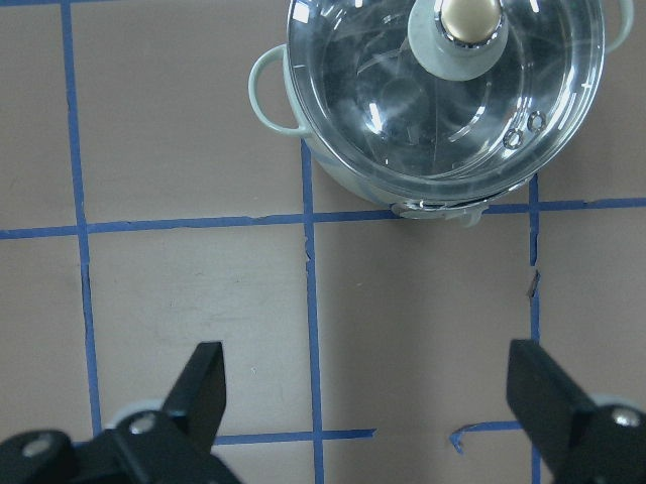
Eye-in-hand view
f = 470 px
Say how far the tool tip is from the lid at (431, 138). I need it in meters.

0.316

